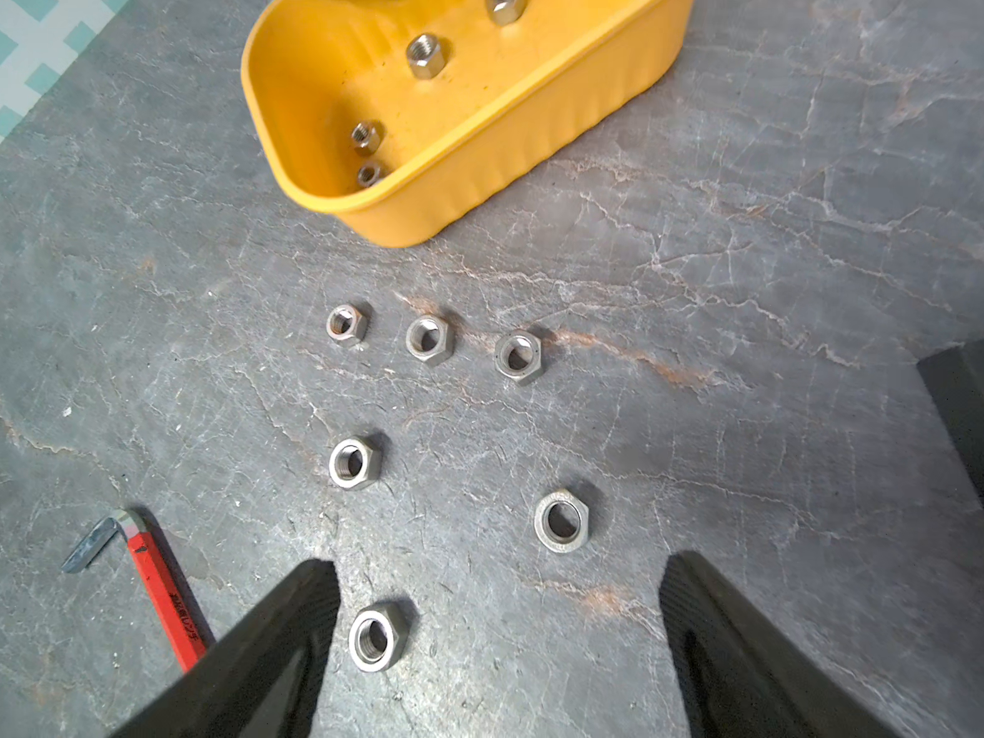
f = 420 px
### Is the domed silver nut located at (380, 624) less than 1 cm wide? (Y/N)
N

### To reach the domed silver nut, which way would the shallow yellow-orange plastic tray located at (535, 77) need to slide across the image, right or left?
left

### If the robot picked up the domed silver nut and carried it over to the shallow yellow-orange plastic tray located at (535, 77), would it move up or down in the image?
up

